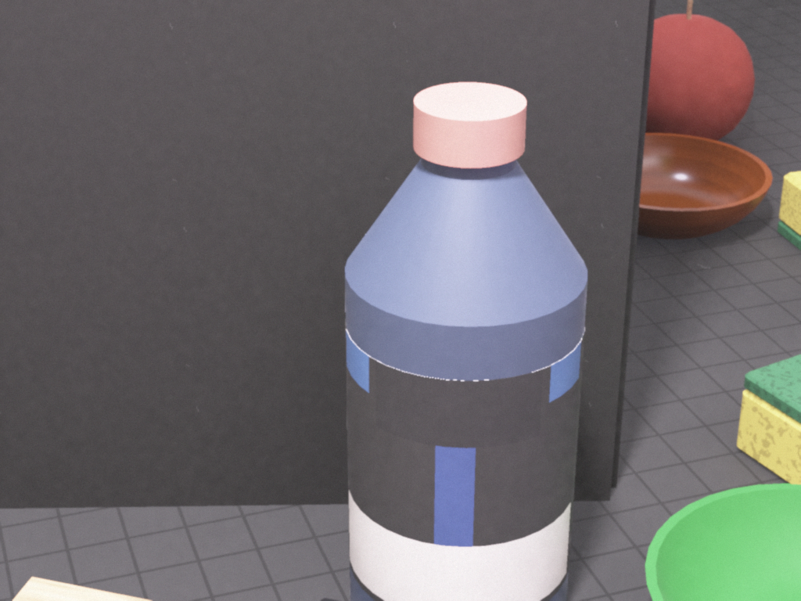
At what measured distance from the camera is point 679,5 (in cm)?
105.8

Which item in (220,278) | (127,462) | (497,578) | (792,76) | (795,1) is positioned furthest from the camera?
(795,1)

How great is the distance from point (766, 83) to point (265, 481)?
0.514 metres

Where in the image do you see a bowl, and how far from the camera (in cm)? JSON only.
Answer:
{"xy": [696, 185], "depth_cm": 75.3}

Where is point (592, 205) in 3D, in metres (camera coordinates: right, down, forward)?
(0.060, -0.030, 0.472)

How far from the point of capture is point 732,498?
482mm

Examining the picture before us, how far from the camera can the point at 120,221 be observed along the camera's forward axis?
0.471 m

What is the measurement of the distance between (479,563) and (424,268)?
9.0 cm

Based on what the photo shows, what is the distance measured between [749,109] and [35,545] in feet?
1.724

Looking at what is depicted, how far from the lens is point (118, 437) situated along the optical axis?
507 mm

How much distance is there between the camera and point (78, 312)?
48.5 centimetres

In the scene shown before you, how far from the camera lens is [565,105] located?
17.99 inches

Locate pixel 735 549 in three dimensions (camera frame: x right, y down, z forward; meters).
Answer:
(0.106, 0.079, 0.479)

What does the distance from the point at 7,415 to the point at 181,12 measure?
0.498ft

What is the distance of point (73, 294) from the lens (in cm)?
48.2

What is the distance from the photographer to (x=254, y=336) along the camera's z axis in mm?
490

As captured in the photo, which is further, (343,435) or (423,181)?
(343,435)

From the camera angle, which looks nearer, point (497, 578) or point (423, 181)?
point (423, 181)
